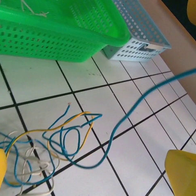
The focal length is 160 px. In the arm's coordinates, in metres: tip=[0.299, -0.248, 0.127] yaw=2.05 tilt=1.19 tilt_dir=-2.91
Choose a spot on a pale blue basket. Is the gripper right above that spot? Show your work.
Pale blue basket: pixel (136, 49)
Spot straight below the gripper: (27, 186)
Error right in the picture ≈ 0.184 m
Error up in the picture ≈ 0.308 m
Picture right, in the arm's axes = (cos(yaw), sin(yaw)) = (cos(2.05), sin(2.05)) = (-0.461, 0.887)
Picture up, in the arm's axes = (-sin(yaw), cos(yaw)) = (-0.887, -0.461)
Move = error right × picture right + error up × picture up = 0.184 × (-0.461, 0.887) + 0.308 × (-0.887, -0.461) = (-0.358, 0.021) m
New position = tip + move = (0.299, -0.248) + (-0.358, 0.021) = (-0.059, -0.227) m
Distance to move = √((-0.358)² + 0.021²) = 0.359 m
Lined up (within 0.02 m)? 0.359 ≥ 0.02, so no
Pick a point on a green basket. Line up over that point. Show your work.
Green basket: pixel (35, 36)
Spot straight below the gripper: (27, 186)
Error right in the picture ≈ -0.044 m (as if seen from straight overhead; perspective puts the point's pixel right of the landing spot)
Error up in the picture ≈ 0.156 m
Picture right, in the arm's axes = (cos(yaw), sin(yaw)) = (cos(2.05), sin(2.05)) = (-0.461, 0.887)
Picture up, in the arm's axes = (-sin(yaw), cos(yaw)) = (-0.887, -0.461)
Move = error right × picture right + error up × picture up = -0.044 × (-0.461, 0.887) + 0.156 × (-0.887, -0.461) = (-0.118, -0.111) m
New position = tip + move = (0.299, -0.248) + (-0.118, -0.111) = (0.181, -0.359) m
Distance to move = √((-0.118)² + (-0.111)²) = 0.162 m
Lined up already (within 0.02 m)? 0.162 ≥ 0.02, so no
